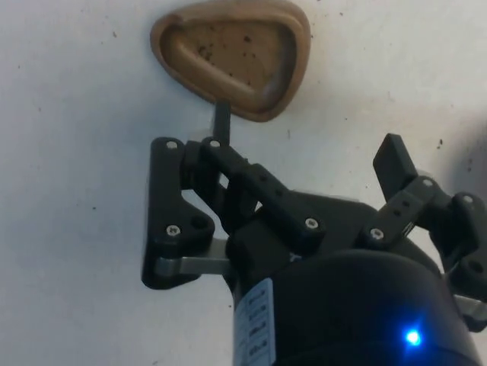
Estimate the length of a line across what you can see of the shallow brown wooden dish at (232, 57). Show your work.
Real size: about 9.6 cm
Opposite edges: (158, 61), (307, 61)
Apparent size = 307 - 158 = 149 px
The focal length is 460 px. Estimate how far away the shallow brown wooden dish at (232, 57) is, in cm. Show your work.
Distance = focal length * real size / apparent size = 460 * 9.6 / 149 = 29.6 cm
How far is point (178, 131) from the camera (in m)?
0.34
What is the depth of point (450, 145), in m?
0.33
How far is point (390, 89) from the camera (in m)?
0.31
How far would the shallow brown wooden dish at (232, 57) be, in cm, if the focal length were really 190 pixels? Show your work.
Distance = focal length * real size / apparent size = 190 * 9.6 / 149 = 12.2 cm
